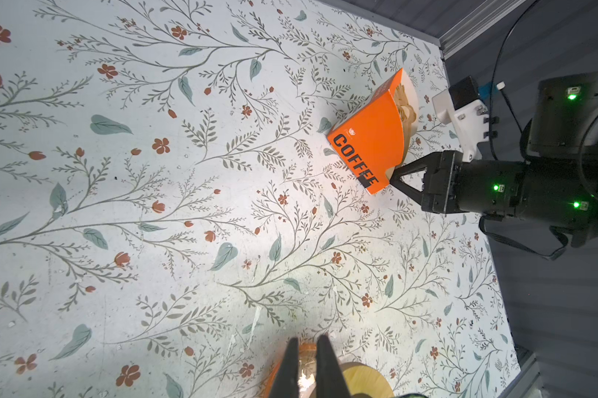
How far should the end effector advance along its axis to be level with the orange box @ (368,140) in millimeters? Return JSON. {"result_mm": 269}
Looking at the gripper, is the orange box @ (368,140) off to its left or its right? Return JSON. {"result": "right"}
